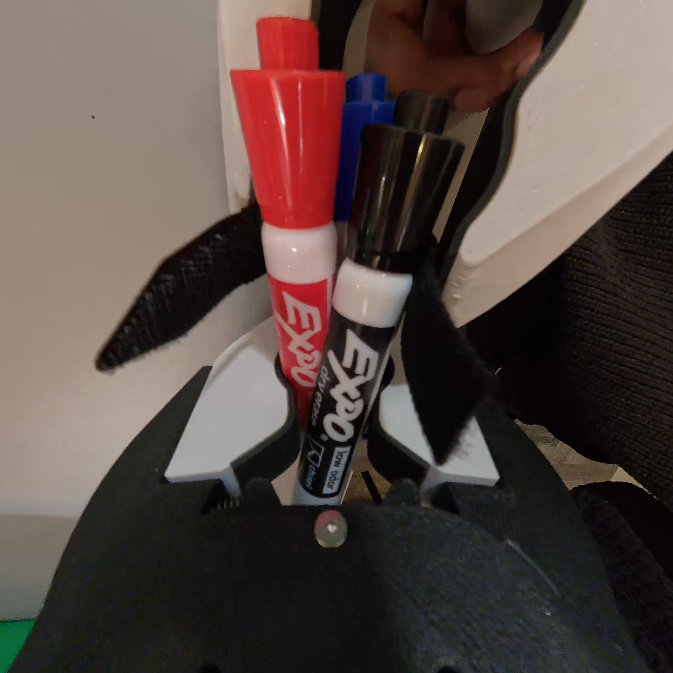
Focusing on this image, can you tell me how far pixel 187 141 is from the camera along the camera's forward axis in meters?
0.121

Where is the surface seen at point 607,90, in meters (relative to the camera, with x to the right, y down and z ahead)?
(0.039, -0.036, 0.041)

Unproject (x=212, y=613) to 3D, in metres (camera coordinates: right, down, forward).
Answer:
(-0.018, 0.040, 0.041)

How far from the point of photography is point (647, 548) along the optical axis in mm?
169

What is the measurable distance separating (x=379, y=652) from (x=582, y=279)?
224 millimetres

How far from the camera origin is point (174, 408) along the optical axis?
0.258 ft

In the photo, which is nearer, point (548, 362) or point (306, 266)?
point (306, 266)

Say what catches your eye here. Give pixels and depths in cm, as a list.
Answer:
- strap (182, 302): 5.9 cm
- black marker (395, 204): 5.0 cm
- red marker (297, 153): 4.7 cm

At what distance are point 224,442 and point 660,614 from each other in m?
0.242

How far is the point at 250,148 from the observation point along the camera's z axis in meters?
0.049

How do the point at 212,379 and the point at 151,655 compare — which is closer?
the point at 151,655

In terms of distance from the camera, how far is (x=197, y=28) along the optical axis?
109mm

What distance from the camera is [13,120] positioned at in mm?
105

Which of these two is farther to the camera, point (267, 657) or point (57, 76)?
point (57, 76)

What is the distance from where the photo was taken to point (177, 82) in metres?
0.113

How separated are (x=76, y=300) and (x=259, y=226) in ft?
0.402

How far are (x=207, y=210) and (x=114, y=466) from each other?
112mm

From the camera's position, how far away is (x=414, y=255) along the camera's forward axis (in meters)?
0.056
